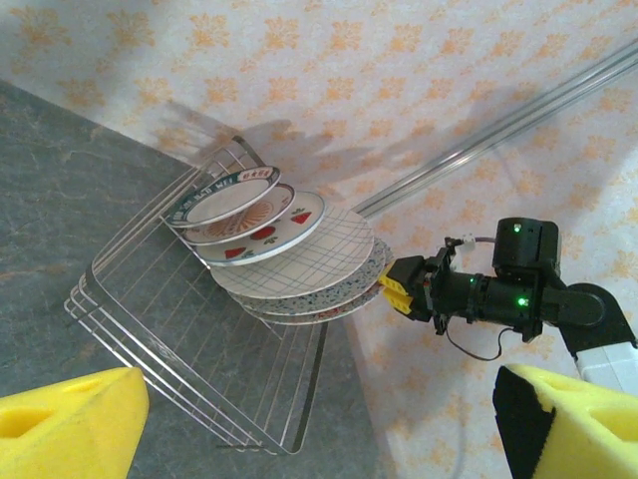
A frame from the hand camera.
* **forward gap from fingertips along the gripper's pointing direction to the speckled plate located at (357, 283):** 0.39 m
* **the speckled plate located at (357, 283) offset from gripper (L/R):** right 0.05 m
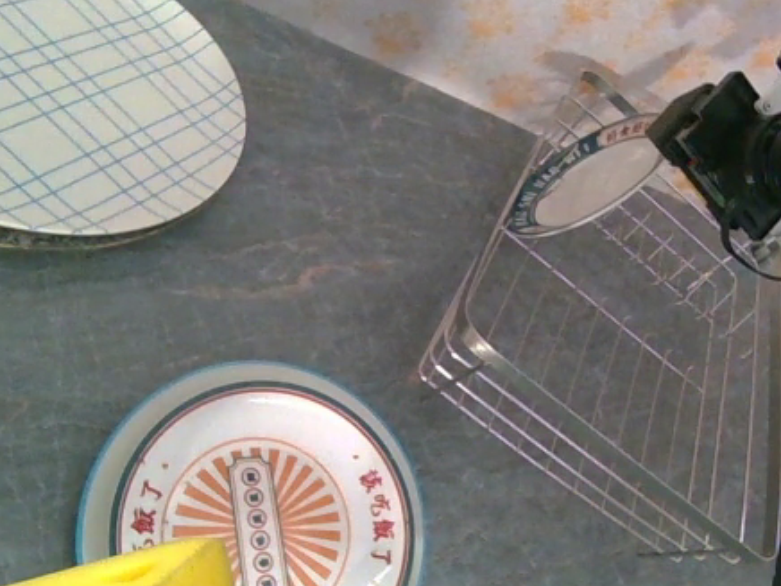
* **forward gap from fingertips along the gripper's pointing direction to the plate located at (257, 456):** 0.28 m
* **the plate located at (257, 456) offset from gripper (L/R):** left 0.15 m
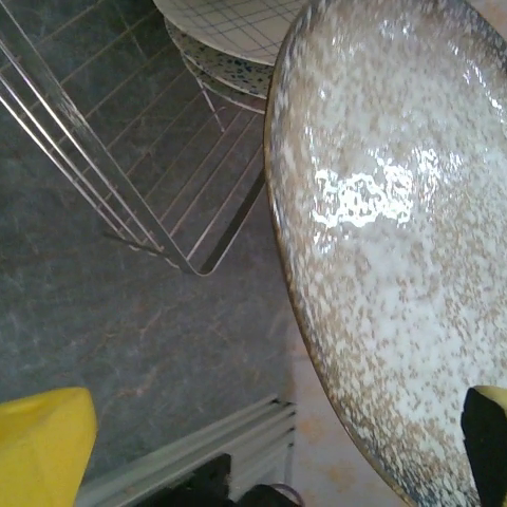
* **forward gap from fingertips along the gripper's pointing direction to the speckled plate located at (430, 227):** 0.12 m
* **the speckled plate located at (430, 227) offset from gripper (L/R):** right 0.07 m
